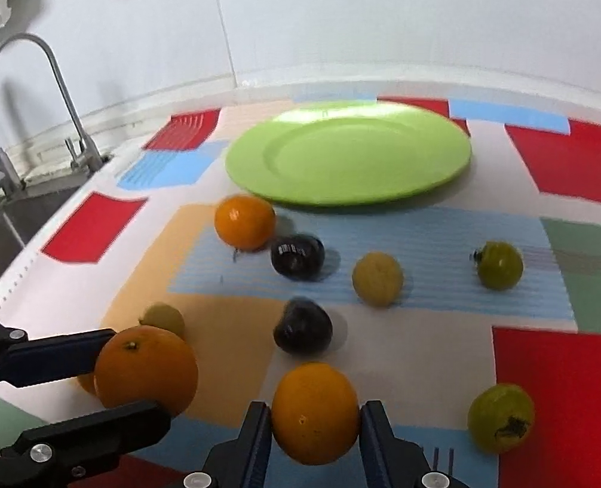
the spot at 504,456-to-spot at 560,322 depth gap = 5 cm
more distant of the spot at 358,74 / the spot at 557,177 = the spot at 358,74
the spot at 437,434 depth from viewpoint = 13 cm
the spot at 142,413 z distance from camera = 10 cm
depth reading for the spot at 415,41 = 38 cm
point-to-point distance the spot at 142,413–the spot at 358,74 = 44 cm
